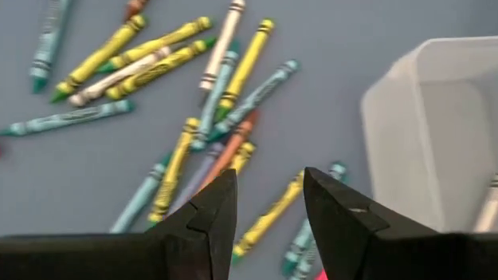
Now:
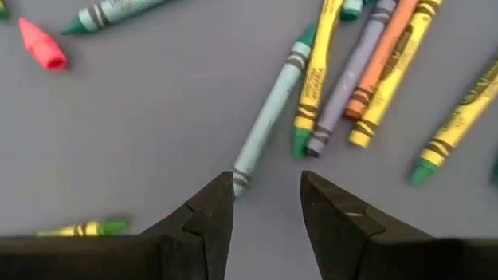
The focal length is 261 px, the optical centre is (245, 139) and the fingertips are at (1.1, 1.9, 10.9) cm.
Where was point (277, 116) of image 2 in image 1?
[137, 210]
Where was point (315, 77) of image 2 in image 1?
[165, 188]
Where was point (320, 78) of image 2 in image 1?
[169, 188]
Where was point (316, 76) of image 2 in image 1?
[166, 187]
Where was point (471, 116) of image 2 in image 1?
[265, 223]
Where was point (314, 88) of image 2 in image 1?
[164, 195]
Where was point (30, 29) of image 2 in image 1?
out of view
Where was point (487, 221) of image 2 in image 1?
out of view
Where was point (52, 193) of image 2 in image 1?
out of view
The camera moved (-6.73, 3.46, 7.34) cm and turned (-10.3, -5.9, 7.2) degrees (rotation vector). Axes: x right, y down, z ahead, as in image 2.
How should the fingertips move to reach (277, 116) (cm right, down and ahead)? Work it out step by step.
Same point in image 1: (137, 210)
Lens distortion: small
Corrected for the turn = (137, 210) rotated by (10.3, 5.9, -7.2) degrees = (177, 170)
Disparity in x = 177 - 277 = -100 px
Pixels from centre = 177 - 245 = -68 px
Depth = (focal length · move right - pixels from centre · move ahead) / disparity = (261 · (-6.73) - (-68) · 7.34) / (-100) = (-1756.53 - (-499.12)) / (-100) = -1257.41 / (-100) = 12.6 cm
Right of the camera = (x - centre x) · depth / focal length = (277 - 245) · 12.6 / 261 = 1.5 cm
Down from the camera = (y - centre y) · depth / focal length = (116 - 139) · 12.6 / 261 = -1.1 cm
Offset = (right, down, depth) - fingertips = (1.5, -1.1, 12.6) - (1.1, 1.9, 10.9) = (0.4, -3.0, 1.7) cm
Between the fingers? no
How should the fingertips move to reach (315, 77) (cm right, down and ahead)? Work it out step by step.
Same point in image 1: (165, 188)
Lens distortion: small
Corrected for the turn = (165, 188) rotated by (10.3, 5.9, -7.2) degrees = (198, 148)
Disparity in x = 198 - 315 = -117 px
Pixels from centre = 198 - 245 = -47 px
Depth = (focal length · move right - pixels from centre · move ahead) / disparity = (261 · (-6.73) - (-47) · 7.34) / (-117) = (-1756.53 - (-344.98)) / (-117) = -1411.55 / (-117) = 12.1 cm
Right of the camera = (x - centre x) · depth / focal length = (315 - 245) · 12.1 / 261 = 3.2 cm
Down from the camera = (y - centre y) · depth / focal length = (77 - 139) · 12.1 / 261 = -2.9 cm
Offset = (right, down, depth) - fingertips = (3.2, -2.9, 12.1) - (1.1, 1.9, 10.9) = (2.1, -4.8, 1.2) cm
Between the fingers? no
